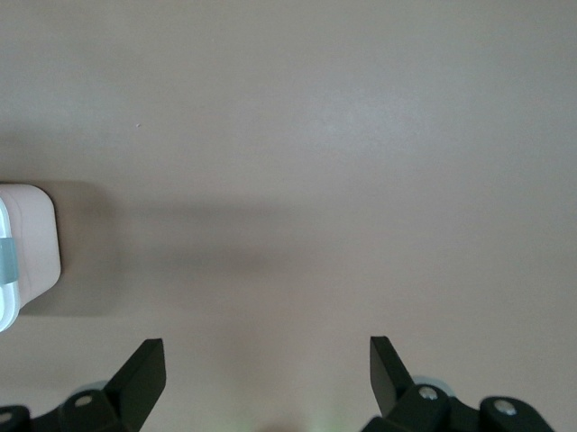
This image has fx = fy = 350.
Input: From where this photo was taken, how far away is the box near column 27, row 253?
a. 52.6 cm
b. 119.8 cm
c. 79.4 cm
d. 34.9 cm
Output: a
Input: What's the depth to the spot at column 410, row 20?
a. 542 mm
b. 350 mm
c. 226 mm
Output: a
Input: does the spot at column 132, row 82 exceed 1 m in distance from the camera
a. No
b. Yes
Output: a
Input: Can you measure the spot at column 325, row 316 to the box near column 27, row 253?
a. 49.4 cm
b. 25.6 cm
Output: a
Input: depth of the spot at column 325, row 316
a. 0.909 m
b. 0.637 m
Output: b
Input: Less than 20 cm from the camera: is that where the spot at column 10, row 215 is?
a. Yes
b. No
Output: b
